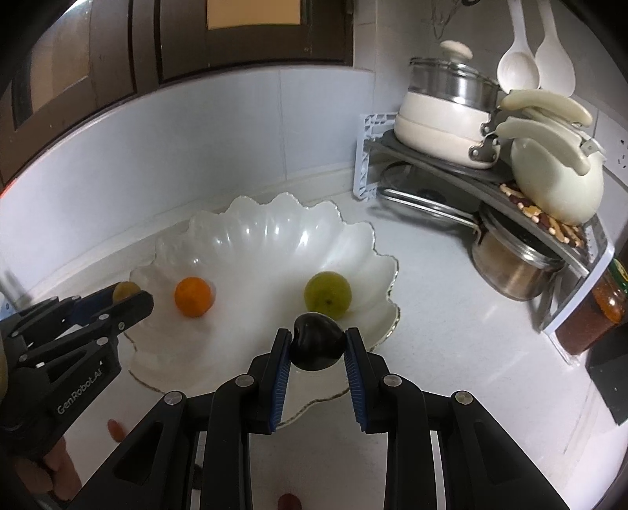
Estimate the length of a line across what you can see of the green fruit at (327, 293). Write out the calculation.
Actual size ≈ 4.6 cm
Endpoints: (305, 286), (350, 301)
Size in the image = √((350 − 305)² + (301 − 286)²) = 47 px
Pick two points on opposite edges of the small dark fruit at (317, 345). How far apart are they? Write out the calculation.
Actual size ≈ 2.8 cm
Endpoints: (313, 371), (323, 314)
Size in the image = √((323 − 313)² + (371 − 314)²) = 58 px
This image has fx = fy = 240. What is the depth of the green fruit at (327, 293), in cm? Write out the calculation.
Depth = focal length × actual size / size in the image = 240 × 4.6 / 47 = 23.5 cm
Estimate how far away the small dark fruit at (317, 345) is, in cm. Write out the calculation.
Depth = focal length × actual size / size in the image = 240 × 2.8 / 58 = 11.6 cm
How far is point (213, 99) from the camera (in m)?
0.250
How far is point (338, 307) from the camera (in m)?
0.229
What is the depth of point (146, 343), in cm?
18.2
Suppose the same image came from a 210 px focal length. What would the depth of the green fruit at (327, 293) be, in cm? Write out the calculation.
Depth = focal length × actual size / size in the image = 210 × 4.6 / 47 = 20.6 cm
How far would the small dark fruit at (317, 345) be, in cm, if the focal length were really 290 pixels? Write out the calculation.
Depth = focal length × actual size / size in the image = 290 × 2.8 / 58 = 14.0 cm
